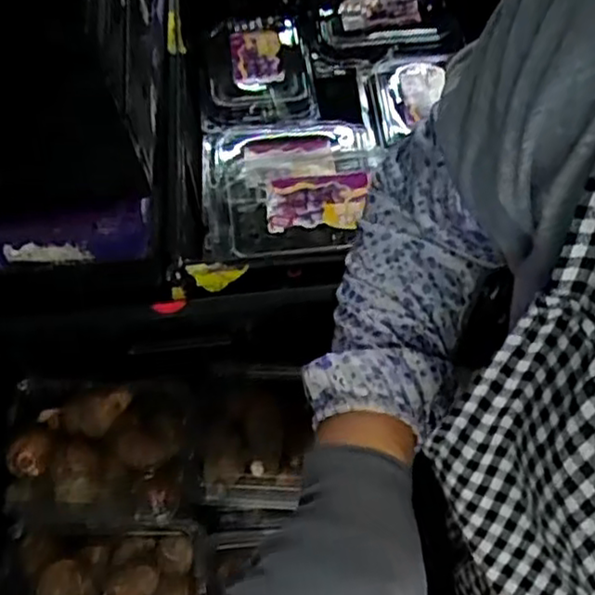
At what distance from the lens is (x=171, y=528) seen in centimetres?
61.2

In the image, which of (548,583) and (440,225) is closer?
(548,583)

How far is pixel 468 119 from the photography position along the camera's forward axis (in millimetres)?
326

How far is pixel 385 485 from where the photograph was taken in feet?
1.13

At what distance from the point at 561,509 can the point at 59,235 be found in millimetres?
445

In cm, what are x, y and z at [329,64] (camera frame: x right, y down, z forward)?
(4.2, -29.9, 92.3)

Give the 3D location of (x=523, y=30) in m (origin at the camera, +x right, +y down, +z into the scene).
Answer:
(0.086, -0.102, 0.275)

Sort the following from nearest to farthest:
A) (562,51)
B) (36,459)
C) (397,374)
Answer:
(562,51), (397,374), (36,459)

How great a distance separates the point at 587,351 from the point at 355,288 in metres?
0.18

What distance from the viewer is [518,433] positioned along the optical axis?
29.9 centimetres

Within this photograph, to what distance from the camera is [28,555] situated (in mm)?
608

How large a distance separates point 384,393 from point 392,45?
0.67 metres

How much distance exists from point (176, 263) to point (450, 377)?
0.999ft

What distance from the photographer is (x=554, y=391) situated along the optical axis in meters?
0.27

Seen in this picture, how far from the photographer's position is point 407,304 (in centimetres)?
40.5

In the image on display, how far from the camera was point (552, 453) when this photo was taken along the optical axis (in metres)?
0.27

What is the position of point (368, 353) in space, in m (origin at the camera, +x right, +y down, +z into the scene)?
(0.038, 0.030, 0.383)

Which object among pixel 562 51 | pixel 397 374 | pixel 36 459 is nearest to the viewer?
pixel 562 51

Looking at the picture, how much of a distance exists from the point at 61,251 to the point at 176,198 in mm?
217

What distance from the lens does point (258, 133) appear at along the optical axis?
887mm

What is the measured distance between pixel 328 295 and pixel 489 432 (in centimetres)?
31.9

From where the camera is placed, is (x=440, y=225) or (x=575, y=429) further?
(x=440, y=225)

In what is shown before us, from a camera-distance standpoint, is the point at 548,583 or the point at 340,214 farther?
the point at 340,214
